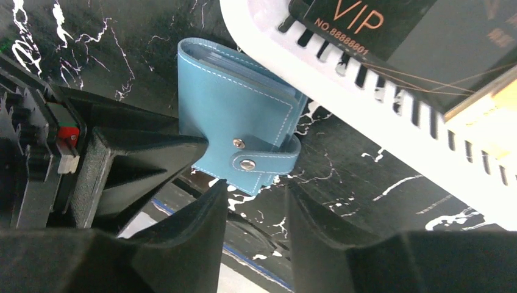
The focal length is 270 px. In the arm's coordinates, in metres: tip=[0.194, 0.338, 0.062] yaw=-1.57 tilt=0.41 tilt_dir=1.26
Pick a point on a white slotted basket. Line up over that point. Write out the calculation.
White slotted basket: pixel (467, 173)
Spot straight below the gripper: (270, 155)
Offset right in the picture ≈ 0.089 m
Offset up in the picture ≈ 0.037 m (measured parallel to the ground, though from here the point appears below the landing spot)
Picture right, in the arm's axes = (cos(yaw), sin(yaw)) = (cos(-1.57), sin(-1.57)) = (0.001, -1.000)
Picture up, in the arm's axes = (-sin(yaw), cos(yaw)) = (1.000, 0.001)
Move = offset right × picture right + offset up × picture up = 0.089 × (0.001, -1.000) + 0.037 × (1.000, 0.001) = (0.037, -0.089) m
Target = tip + move = (0.194, 0.338) + (0.037, -0.089) = (0.231, 0.249) m
Length of the move = √(0.037² + (-0.089)²) = 0.096 m
Lined up to begin with (within 0.02 m)? 0.096 ≥ 0.02, so no
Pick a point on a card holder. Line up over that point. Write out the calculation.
Card holder: pixel (241, 106)
Spot straight below the gripper: (270, 155)
Offset right in the picture ≈ -0.020 m
Offset up in the picture ≈ 0.029 m
Picture right, in the arm's axes = (cos(yaw), sin(yaw)) = (cos(-1.57), sin(-1.57)) = (0.001, -1.000)
Picture up, in the arm's axes = (-sin(yaw), cos(yaw)) = (1.000, 0.001)
Move = offset right × picture right + offset up × picture up = -0.020 × (0.001, -1.000) + 0.029 × (1.000, 0.001) = (0.029, 0.020) m
Target = tip + move = (0.194, 0.338) + (0.029, 0.020) = (0.223, 0.358) m
Length of the move = √(0.029² + 0.020²) = 0.035 m
Lined up to begin with (within 0.02 m)? 0.035 ≥ 0.02, so no
